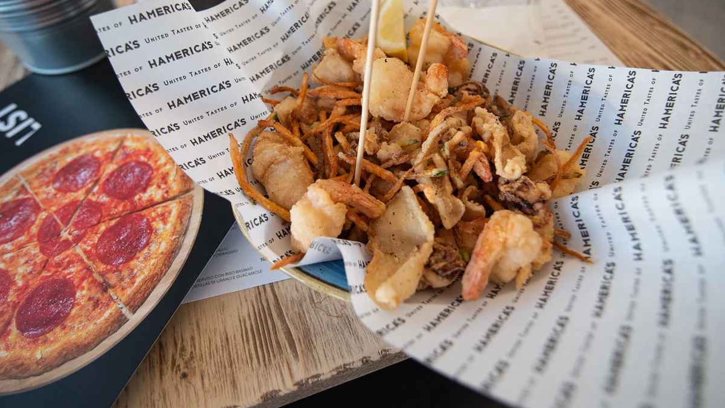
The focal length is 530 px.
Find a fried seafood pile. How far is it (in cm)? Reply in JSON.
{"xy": [412, 171], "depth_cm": 25.2}
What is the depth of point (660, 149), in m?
0.249
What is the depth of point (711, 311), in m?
0.184
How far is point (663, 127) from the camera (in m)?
0.251
